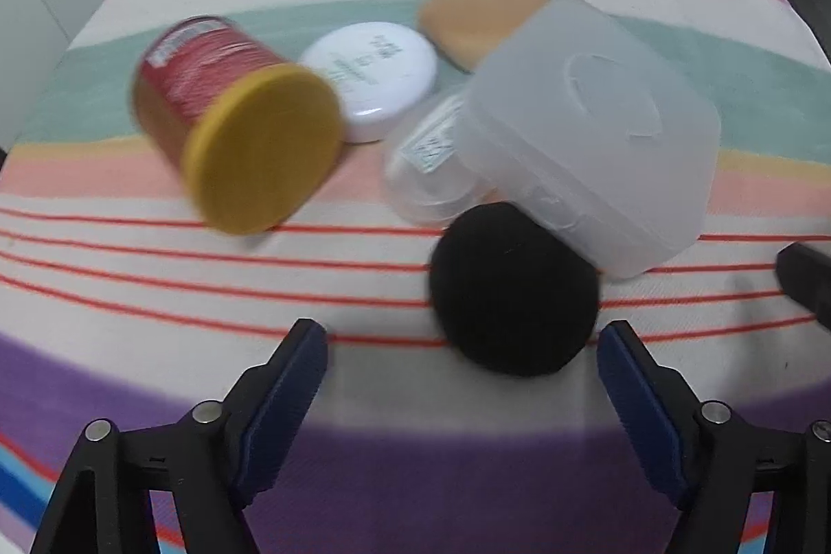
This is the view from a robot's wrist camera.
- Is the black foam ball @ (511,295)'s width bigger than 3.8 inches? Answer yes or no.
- No
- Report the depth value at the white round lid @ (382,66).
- 5.9 inches
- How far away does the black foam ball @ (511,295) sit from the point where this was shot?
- 4.6 inches
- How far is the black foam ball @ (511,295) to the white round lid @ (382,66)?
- 3.8 inches
